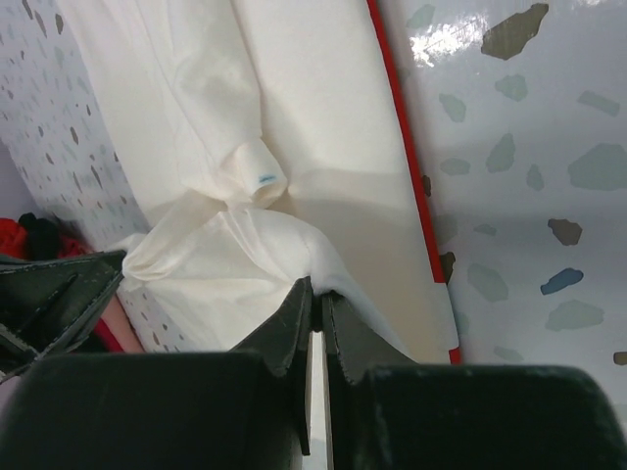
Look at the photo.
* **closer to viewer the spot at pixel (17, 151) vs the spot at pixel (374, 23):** The spot at pixel (374, 23)
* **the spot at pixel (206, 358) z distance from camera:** 34 millimeters
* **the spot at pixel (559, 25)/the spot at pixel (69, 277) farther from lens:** The spot at pixel (69, 277)
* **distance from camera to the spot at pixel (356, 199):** 174 millimeters
